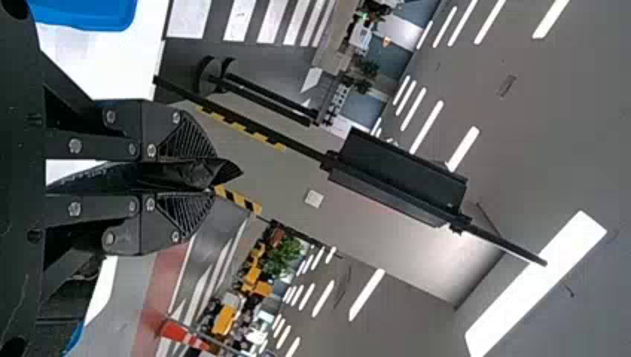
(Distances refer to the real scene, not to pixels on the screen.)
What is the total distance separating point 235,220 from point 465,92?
4155 mm

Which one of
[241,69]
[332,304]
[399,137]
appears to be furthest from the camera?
[399,137]

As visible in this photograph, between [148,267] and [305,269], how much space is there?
5.559m

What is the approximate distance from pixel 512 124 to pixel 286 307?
7.296 meters

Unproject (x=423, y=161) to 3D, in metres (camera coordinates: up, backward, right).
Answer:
(0.081, -1.690, 0.562)

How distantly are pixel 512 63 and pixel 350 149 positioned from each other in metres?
3.169

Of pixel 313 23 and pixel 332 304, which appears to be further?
pixel 332 304

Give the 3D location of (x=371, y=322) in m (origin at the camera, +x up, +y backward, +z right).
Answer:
(-1.929, -4.251, 0.728)

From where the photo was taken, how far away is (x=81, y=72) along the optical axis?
0.432 metres

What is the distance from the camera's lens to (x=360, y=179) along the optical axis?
1643 millimetres

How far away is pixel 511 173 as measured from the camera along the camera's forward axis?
2812mm

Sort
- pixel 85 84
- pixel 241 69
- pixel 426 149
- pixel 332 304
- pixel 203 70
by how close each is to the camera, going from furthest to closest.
pixel 332 304 → pixel 426 149 → pixel 241 69 → pixel 203 70 → pixel 85 84

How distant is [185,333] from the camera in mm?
4405

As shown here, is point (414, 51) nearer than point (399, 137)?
No

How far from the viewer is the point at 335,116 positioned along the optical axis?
9467 mm

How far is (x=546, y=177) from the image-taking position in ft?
7.718

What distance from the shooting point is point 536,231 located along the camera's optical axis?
2.206 m

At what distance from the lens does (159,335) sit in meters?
4.134

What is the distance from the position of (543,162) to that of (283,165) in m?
1.992

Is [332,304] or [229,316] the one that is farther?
[229,316]

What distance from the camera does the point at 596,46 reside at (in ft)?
8.089

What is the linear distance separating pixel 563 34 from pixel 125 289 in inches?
179.15

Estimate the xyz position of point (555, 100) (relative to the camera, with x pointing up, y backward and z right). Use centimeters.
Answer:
(63.4, -264.4, 198.4)
